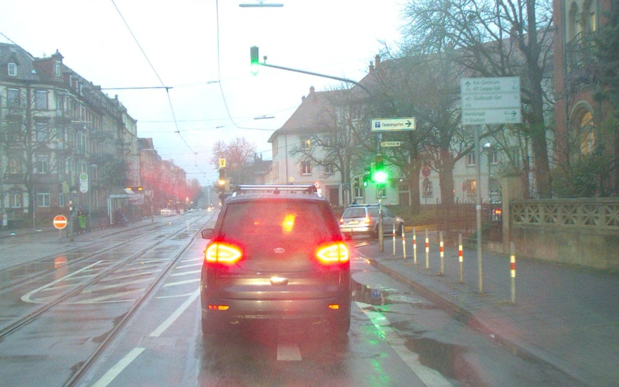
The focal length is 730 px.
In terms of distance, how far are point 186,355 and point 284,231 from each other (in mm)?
1672

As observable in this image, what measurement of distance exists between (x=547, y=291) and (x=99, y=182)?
91.1 ft

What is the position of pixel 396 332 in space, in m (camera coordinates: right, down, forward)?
(1.10, 1.67, 9.21)

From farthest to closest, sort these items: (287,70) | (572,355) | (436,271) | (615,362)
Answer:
(287,70) → (436,271) → (572,355) → (615,362)

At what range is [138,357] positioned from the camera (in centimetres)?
733

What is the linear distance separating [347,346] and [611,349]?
2.80m

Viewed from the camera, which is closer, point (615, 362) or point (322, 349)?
point (615, 362)

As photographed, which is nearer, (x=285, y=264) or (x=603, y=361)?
(x=603, y=361)

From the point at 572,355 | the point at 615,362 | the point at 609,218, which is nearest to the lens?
the point at 615,362

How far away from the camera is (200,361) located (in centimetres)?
783

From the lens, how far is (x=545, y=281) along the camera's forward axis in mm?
13110

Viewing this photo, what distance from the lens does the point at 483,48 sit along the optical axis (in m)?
35.7

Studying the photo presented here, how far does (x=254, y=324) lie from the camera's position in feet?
25.9

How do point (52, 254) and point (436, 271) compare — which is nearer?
point (436, 271)

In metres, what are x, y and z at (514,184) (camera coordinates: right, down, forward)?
(5.40, -0.22, 19.26)

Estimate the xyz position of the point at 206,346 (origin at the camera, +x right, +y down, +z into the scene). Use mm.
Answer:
(-1123, 1595, 7930)

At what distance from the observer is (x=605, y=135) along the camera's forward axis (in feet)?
67.9

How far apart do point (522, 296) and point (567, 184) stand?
1376 centimetres

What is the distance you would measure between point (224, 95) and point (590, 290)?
88.4ft

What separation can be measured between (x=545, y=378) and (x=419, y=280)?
803cm

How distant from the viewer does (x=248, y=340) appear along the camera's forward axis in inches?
313

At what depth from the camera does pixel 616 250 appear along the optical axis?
1421cm

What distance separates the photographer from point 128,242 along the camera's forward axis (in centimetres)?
3553
